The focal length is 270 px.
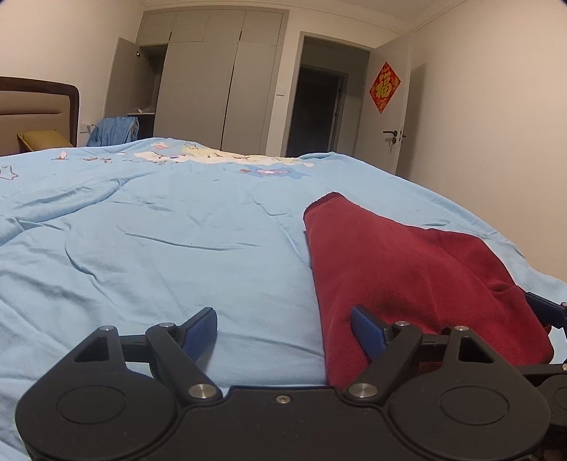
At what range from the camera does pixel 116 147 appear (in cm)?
111.0

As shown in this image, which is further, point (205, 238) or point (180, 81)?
point (180, 81)

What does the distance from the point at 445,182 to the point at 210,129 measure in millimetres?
2277

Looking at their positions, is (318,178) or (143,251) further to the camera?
(318,178)

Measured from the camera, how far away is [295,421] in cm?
5.0

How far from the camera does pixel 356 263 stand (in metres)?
0.194

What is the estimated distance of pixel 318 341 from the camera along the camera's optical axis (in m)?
0.160

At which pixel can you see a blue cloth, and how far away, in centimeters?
[116, 129], 213.1 centimeters

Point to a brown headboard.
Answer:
(35,104)

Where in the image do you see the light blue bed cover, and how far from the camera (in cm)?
(152,250), 23.6 cm

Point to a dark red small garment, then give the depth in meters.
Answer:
(401,265), 0.187 meters

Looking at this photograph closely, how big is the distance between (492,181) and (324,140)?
3.065m

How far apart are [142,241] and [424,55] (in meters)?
2.980

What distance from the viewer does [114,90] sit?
7.344 feet

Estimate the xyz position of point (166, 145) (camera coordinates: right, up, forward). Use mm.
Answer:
(-664, 492, 1424)

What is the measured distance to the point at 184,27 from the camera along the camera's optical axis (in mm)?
2293

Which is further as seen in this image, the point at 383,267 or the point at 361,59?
the point at 361,59

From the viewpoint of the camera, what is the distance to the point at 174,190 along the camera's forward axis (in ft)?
1.516

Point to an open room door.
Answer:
[386,104]

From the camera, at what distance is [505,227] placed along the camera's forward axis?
1.249m

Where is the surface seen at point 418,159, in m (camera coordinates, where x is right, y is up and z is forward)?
(1.242, 0.666, 2.277)

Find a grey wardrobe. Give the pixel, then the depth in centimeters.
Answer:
[214, 78], 251.3 centimeters

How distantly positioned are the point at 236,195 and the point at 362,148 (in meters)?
2.477
